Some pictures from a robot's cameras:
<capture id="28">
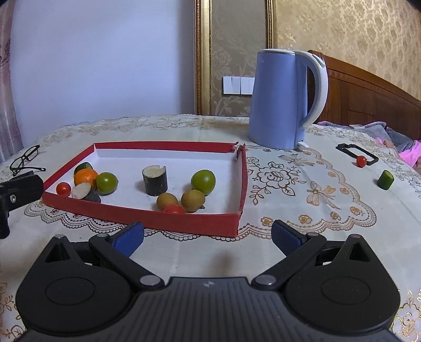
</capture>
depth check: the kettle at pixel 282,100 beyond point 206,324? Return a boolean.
True
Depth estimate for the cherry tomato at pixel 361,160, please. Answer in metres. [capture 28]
Around 0.350 m.
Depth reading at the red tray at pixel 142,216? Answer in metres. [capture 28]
I'd estimate 0.208 m.
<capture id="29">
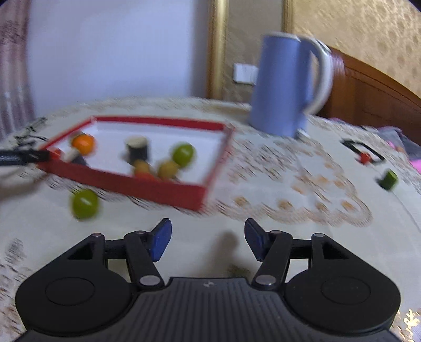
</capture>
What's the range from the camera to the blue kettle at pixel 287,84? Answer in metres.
Approximately 0.360 m.
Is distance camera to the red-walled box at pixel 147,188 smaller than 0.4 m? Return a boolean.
True
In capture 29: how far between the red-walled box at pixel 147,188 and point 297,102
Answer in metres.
About 0.345 m.
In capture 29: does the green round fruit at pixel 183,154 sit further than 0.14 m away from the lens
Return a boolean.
True
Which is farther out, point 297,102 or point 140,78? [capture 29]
Point 140,78 is the farther one.
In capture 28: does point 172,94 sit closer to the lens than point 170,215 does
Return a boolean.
False
